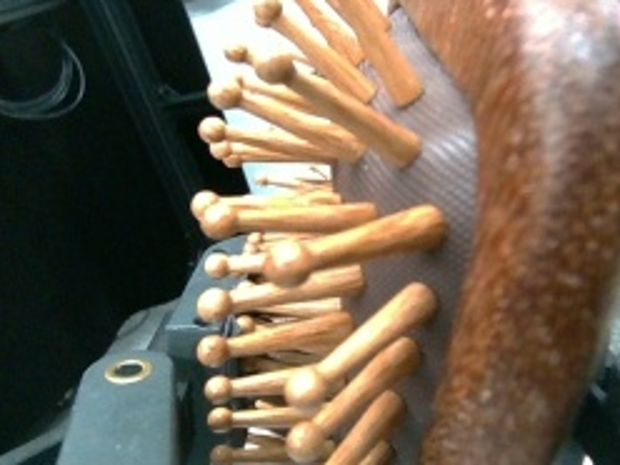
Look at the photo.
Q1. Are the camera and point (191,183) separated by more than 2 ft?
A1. Yes

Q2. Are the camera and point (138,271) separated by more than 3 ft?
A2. Yes

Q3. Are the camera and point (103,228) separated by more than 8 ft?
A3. No

